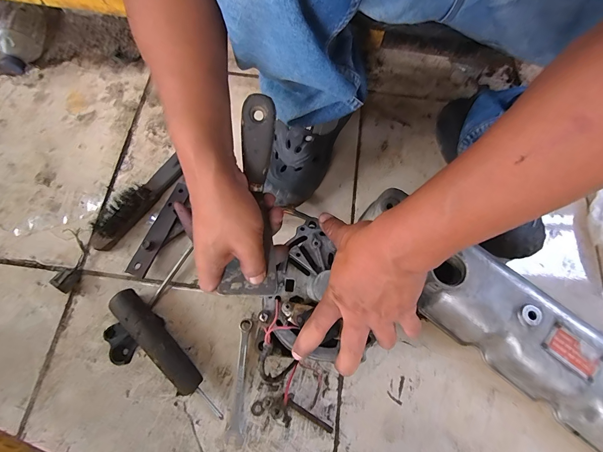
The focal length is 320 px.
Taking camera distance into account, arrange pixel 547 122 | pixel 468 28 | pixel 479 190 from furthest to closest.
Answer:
pixel 468 28, pixel 479 190, pixel 547 122

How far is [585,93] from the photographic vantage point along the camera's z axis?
14.8 cm

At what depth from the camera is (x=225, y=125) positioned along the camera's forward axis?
279 millimetres

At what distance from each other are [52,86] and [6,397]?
0.51 m

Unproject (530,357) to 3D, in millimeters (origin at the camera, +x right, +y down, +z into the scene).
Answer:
(291, 166, 409)

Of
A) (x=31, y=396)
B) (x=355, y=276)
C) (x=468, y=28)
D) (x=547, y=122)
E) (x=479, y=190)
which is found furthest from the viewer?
(x=31, y=396)

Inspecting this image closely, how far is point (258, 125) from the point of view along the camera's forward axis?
0.931ft

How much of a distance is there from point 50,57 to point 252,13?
0.60 metres

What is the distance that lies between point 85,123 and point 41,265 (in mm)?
252

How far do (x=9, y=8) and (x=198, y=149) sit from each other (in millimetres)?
618

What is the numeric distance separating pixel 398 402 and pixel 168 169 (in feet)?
1.61

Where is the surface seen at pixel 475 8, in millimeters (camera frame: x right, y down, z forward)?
(193, -241, 339)

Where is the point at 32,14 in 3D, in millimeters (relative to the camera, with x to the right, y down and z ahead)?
(-486, -384, 564)

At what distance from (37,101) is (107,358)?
478mm

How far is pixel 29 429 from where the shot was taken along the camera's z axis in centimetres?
42.0

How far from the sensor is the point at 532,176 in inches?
6.85

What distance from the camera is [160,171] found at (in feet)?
1.71

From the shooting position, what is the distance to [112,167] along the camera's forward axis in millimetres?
544

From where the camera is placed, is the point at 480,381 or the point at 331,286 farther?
the point at 480,381

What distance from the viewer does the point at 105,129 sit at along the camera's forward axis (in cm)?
55.9

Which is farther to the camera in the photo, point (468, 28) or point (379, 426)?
point (379, 426)

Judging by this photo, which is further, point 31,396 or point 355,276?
point 31,396

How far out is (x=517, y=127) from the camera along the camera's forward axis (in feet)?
0.57
